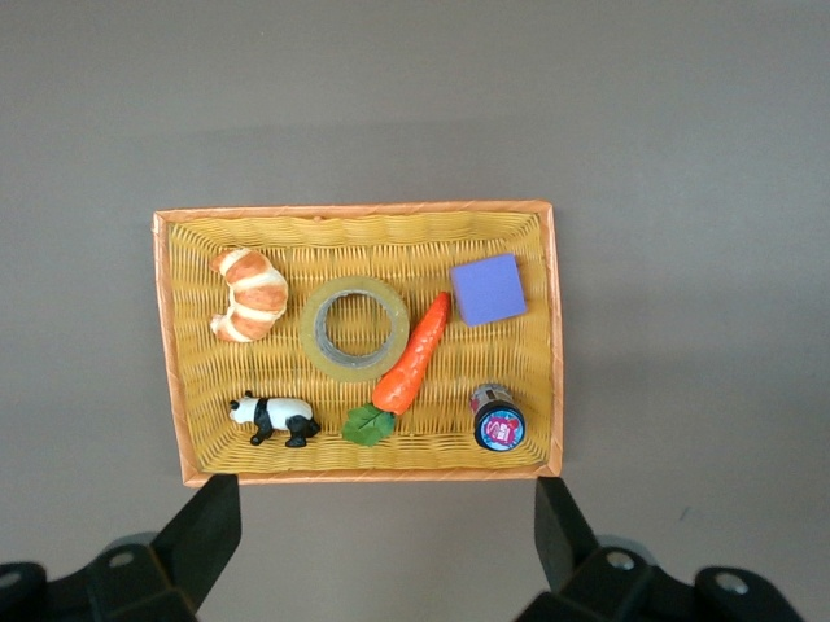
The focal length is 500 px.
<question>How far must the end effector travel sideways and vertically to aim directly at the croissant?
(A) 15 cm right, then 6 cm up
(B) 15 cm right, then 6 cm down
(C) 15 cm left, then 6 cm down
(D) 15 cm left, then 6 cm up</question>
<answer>D</answer>
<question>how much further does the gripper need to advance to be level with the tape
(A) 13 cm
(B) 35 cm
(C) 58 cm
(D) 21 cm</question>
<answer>B</answer>
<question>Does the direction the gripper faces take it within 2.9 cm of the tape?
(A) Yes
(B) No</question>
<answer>B</answer>
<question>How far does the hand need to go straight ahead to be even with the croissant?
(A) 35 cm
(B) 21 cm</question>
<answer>A</answer>
